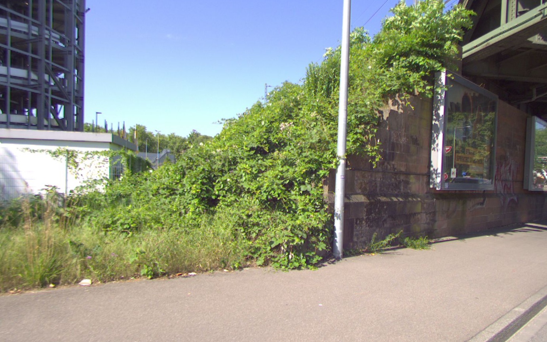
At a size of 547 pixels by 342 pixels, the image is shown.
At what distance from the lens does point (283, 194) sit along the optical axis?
6907 mm

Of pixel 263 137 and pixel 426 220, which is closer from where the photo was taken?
pixel 263 137

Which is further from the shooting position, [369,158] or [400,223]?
[400,223]

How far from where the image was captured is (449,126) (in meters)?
9.76

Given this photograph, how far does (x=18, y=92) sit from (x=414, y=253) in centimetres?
4427

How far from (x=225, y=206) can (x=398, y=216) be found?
12.2 feet

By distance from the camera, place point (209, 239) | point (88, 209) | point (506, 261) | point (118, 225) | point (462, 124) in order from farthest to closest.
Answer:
point (462, 124)
point (88, 209)
point (506, 261)
point (118, 225)
point (209, 239)

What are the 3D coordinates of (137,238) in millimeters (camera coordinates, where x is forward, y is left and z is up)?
(5350, 1864, -892)

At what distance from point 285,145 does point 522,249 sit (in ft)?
18.5

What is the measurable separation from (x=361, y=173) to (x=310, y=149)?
1.16m

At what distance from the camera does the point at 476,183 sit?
10844mm

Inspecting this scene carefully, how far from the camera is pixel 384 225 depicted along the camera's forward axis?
7.99 meters

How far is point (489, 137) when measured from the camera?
11.7m

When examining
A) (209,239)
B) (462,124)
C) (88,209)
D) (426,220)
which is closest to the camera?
(209,239)

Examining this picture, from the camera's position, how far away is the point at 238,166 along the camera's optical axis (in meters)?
8.04

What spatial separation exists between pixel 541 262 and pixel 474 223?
448cm

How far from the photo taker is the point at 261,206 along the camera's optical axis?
23.8ft

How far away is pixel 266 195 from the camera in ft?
23.6

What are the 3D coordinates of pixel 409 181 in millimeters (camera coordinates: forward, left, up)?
(8928, -3086, -227)

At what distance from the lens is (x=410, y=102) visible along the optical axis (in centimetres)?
891

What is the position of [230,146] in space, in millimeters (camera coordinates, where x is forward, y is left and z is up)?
(9175, 1006, 546)

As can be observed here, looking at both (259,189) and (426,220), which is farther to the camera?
(426,220)

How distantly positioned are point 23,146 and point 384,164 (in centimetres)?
1008
